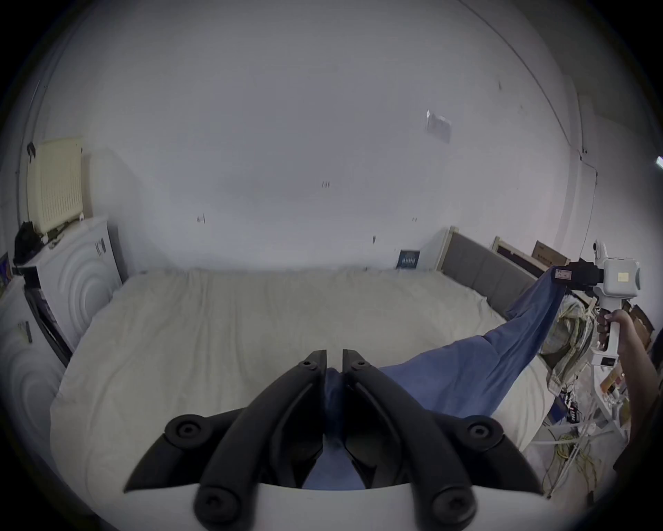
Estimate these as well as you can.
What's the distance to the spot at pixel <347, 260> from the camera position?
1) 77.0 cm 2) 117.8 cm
2) 117.8 cm
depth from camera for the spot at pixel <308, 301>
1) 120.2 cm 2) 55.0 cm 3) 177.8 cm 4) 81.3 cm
4) 81.3 cm
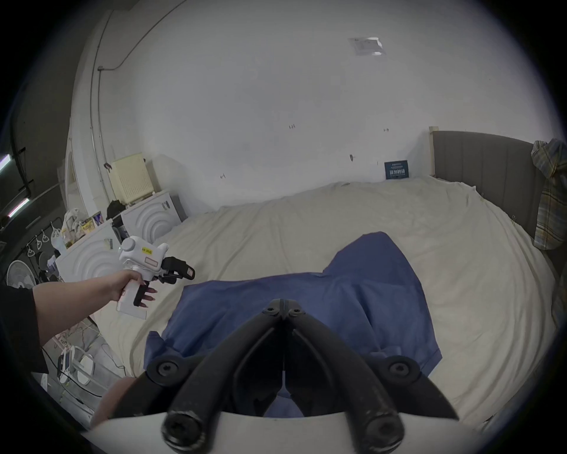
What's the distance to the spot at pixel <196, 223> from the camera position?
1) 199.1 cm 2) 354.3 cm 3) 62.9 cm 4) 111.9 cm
4) 111.9 cm
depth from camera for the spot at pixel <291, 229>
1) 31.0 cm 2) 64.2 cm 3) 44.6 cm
2) 64.2 cm
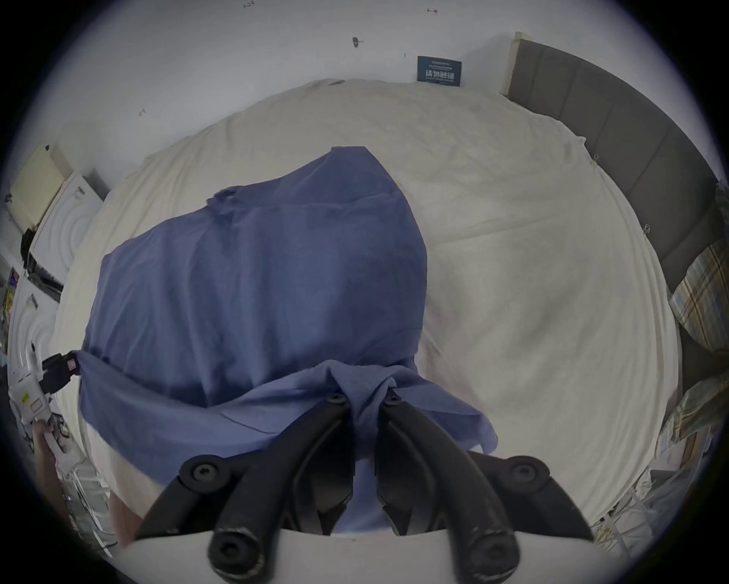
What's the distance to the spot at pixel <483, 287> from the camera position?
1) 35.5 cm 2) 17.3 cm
2) 17.3 cm
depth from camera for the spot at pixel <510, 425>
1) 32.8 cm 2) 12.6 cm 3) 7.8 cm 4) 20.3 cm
2) 12.6 cm
